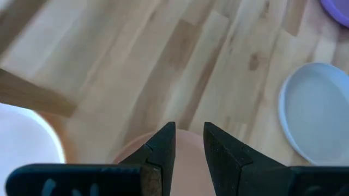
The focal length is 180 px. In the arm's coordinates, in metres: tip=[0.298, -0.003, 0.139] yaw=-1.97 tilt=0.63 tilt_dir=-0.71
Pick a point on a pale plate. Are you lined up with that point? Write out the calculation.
Pale plate: pixel (24, 139)
Spot straight below the gripper: (160, 138)
Error right in the image ≈ -0.170 m
Error up in the image ≈ -0.002 m
Image right, in the arm's axes = (cos(yaw), sin(yaw)) = (cos(-1.97), sin(-1.97)) = (-0.389, -0.921)
Image up, in the arm's axes = (-sin(yaw), cos(yaw)) = (0.921, -0.389)
Move = error right × image right + error up × image up = -0.170 × (-0.389, -0.921) + (-0.002) × (0.921, -0.389) = (0.064, 0.157) m
Target = tip + move = (0.298, -0.003) + (0.064, 0.157) = (0.362, 0.154) m
Length of the move = √(0.064² + 0.157²) = 0.170 m
Lined up (within 0.02 m)? 0.170 ≥ 0.02, so no
